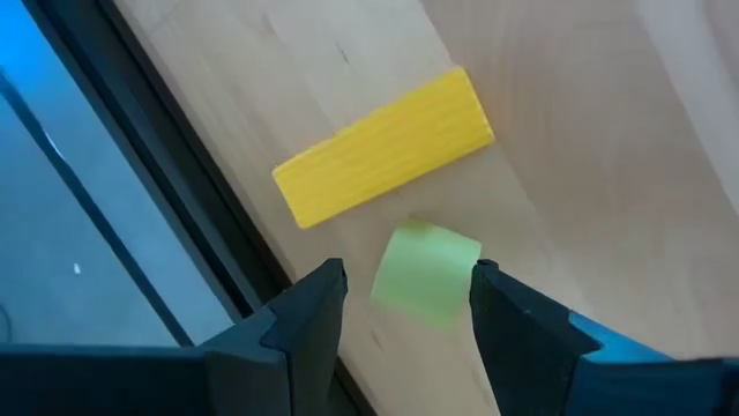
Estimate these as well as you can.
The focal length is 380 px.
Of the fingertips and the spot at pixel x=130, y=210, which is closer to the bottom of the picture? The fingertips.
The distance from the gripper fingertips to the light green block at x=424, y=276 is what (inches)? 0.9 inches.
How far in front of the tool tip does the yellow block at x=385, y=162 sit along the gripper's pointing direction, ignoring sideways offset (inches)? 1.0 inches.
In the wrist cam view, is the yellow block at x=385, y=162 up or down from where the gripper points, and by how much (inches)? 1.1 inches up.
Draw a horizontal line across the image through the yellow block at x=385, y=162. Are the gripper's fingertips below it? Yes.
